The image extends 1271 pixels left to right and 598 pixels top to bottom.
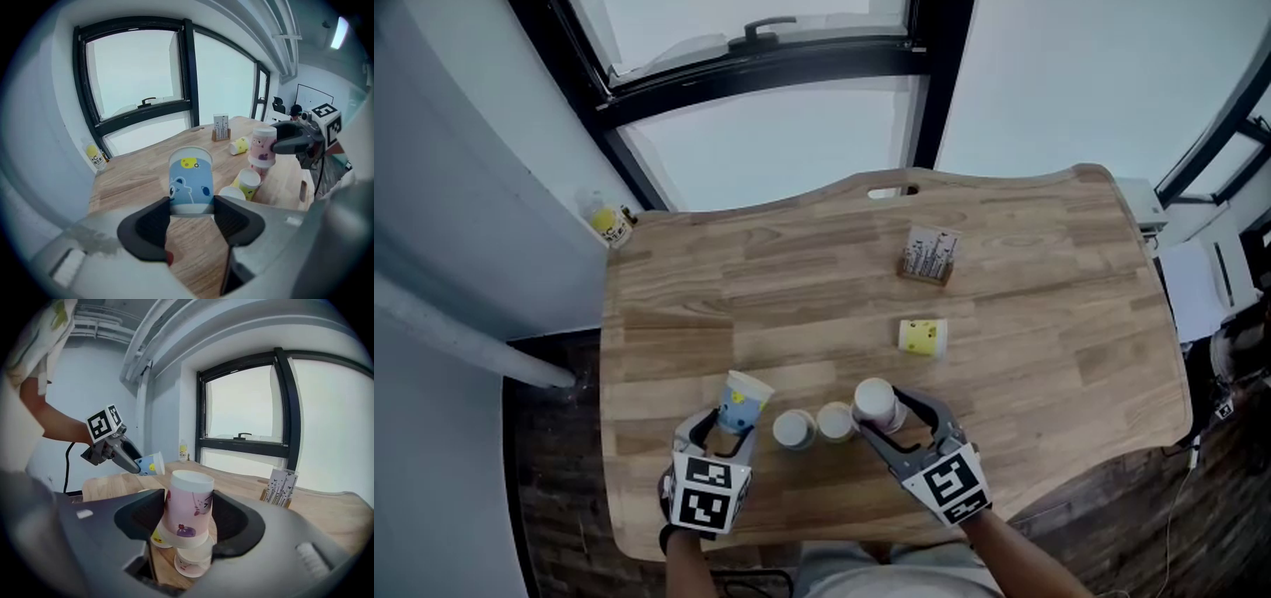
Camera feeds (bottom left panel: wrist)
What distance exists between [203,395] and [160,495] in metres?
1.10

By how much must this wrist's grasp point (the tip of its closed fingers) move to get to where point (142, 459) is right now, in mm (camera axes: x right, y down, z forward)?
(-130, -16, 132)

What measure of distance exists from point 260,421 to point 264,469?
0.43 meters

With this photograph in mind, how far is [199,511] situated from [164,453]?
1.06 m

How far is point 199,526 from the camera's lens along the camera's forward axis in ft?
0.23

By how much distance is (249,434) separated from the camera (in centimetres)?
71.9

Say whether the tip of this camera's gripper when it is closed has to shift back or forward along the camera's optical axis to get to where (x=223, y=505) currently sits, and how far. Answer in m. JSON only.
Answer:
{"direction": "back", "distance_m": 0.040}

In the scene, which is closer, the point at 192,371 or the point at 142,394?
the point at 192,371

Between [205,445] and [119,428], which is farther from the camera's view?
[205,445]

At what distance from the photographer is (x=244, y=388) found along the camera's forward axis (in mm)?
676

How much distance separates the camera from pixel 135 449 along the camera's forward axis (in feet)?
0.88

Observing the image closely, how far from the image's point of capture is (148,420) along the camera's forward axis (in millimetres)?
1324

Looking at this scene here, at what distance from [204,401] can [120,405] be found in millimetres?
1383

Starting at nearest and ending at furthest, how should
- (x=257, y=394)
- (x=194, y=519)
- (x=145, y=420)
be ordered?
1. (x=194, y=519)
2. (x=257, y=394)
3. (x=145, y=420)

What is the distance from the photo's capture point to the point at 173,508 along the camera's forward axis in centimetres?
7.8

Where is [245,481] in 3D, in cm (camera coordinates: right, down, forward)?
(29.8, 18.4, 40.0)

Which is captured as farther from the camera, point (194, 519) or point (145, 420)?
point (145, 420)

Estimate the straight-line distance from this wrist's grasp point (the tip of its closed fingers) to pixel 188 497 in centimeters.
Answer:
3.1

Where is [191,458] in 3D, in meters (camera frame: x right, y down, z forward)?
(0.033, 0.142, 1.025)

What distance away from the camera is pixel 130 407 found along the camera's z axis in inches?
52.23

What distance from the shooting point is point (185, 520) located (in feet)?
0.23

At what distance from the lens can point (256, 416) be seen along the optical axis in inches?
25.78

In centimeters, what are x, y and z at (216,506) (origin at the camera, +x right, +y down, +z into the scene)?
(2.8, 6.1, 7.7)

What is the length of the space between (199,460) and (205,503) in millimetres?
1007

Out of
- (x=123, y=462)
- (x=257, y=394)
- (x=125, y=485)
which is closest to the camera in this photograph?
(x=123, y=462)

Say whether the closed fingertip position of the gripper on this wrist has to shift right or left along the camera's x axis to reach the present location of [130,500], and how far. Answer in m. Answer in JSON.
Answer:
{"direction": "left", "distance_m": 0.036}

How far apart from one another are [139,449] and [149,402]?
0.78m
